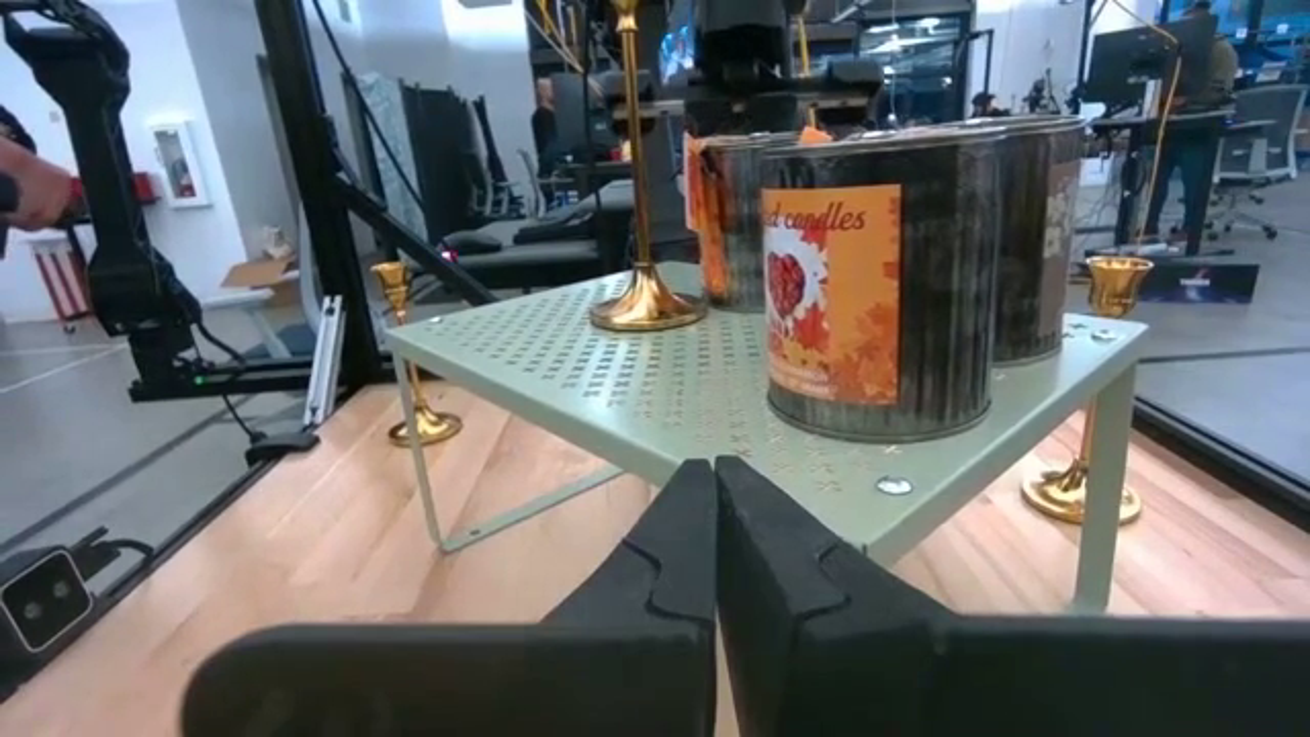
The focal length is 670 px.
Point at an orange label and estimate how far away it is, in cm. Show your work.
Location: (834, 293)
Endpoints: (832, 189), (832, 402)
Size in pixels = 402 - 189 = 213 px
Real size ~ 6.4 cm
Depth = focal length * real size / size in pixels = 670 * 6.4 / 213 = 20.1 cm
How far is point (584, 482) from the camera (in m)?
0.51
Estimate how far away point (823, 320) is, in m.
0.20
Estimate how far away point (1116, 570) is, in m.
0.37
